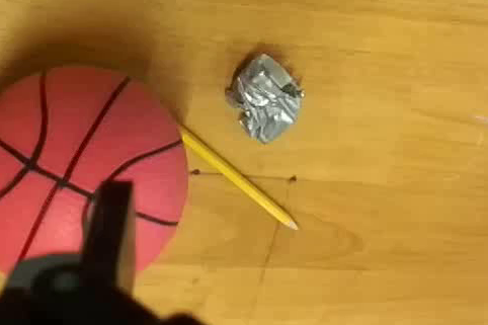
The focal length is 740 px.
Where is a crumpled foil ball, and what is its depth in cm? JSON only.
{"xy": [266, 97], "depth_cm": 44.6}
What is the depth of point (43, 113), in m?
0.35
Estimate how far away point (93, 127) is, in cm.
35.4
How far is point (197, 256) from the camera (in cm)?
51.8
